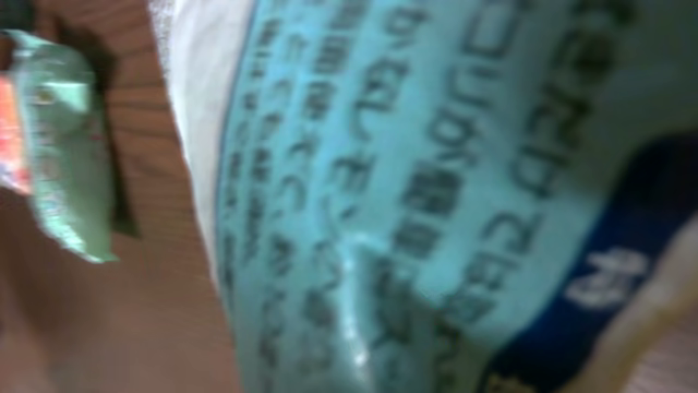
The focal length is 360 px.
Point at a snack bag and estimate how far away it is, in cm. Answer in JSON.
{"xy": [61, 115], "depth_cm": 18.2}
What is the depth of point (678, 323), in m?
0.082
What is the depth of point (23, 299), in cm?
36.3
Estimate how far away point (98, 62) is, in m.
0.195
